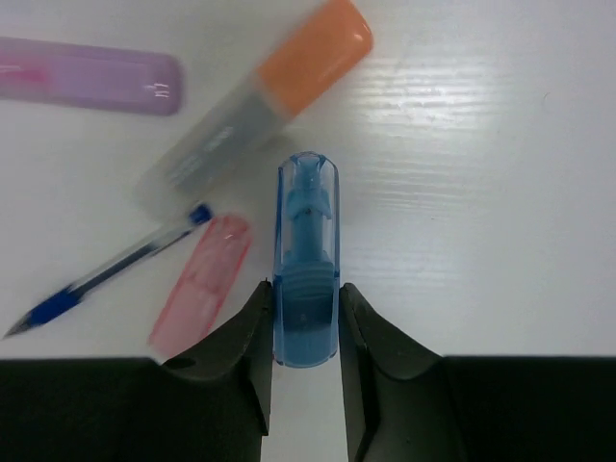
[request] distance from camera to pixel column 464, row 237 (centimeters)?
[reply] 18 centimeters
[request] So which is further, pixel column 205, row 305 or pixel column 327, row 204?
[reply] pixel column 205, row 305
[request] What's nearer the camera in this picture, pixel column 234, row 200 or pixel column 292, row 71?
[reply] pixel column 292, row 71
